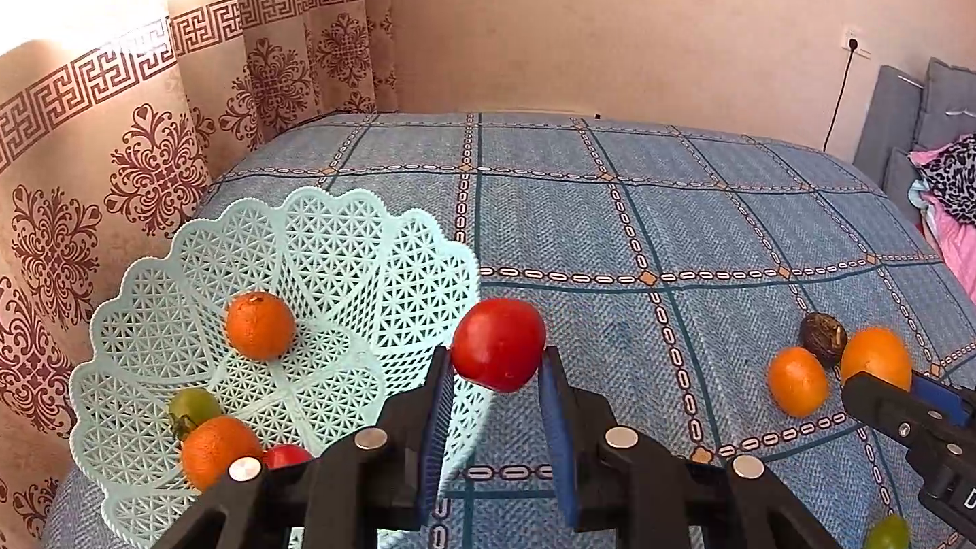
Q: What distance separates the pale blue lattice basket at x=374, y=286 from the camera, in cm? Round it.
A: It's 23 centimeters away.
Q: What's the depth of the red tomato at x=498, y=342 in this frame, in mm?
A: About 112 millimeters.
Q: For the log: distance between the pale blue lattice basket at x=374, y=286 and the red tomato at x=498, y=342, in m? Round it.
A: ~0.14 meters
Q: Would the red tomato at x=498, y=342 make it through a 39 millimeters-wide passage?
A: yes
